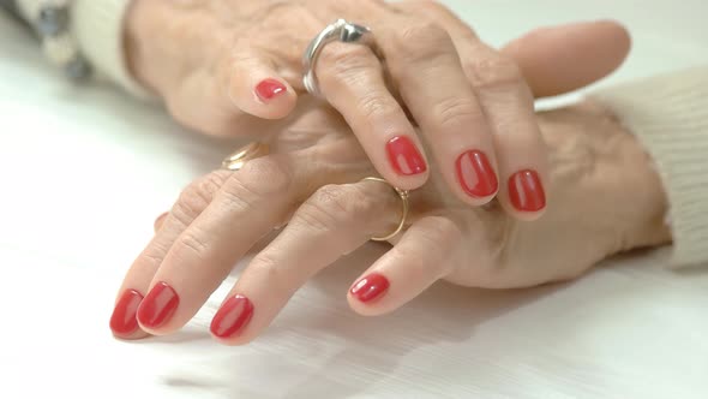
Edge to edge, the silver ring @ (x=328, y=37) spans 23 millimetres.
